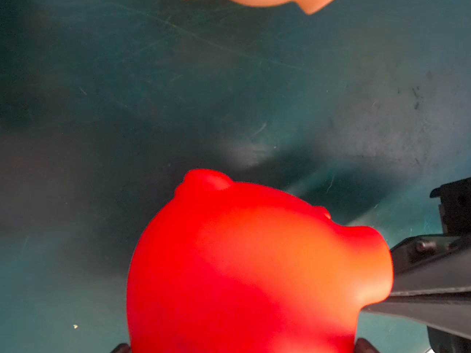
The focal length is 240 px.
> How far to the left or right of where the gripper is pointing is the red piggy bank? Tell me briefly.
Close to 0.4cm right.
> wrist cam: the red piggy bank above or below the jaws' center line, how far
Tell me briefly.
Roughly 2.7cm up.
